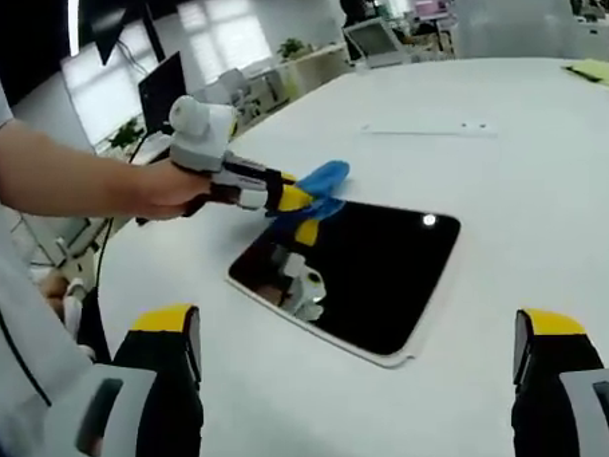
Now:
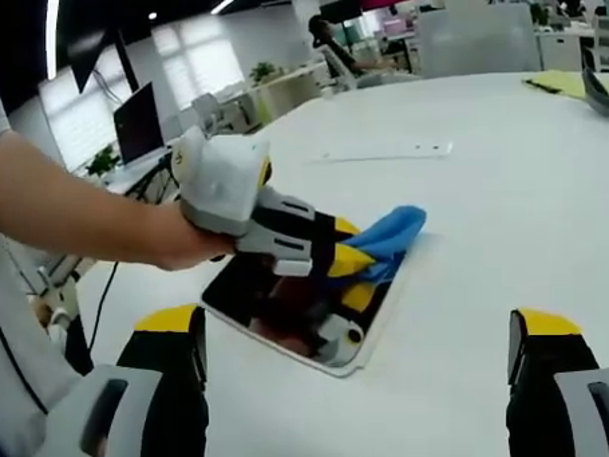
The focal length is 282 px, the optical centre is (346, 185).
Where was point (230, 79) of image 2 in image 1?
[258, 55]
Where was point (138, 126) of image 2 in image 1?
[163, 99]
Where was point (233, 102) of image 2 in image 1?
[260, 78]
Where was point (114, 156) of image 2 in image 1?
[138, 128]
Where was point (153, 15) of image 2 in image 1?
out of view
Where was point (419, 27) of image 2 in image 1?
[454, 8]
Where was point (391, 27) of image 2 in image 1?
[423, 7]
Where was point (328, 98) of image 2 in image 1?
[361, 74]
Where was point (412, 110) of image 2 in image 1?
[451, 89]
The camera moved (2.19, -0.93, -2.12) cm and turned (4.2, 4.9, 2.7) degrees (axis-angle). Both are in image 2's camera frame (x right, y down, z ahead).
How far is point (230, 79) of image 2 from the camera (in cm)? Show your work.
Match in image 1: (258, 55)
Lens distortion: too large to triangulate
Depth by eye: about 461.3 cm
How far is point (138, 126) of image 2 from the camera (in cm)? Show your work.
Match in image 1: (163, 99)
Lens distortion: too large to triangulate
Depth by eye: about 75.0 cm
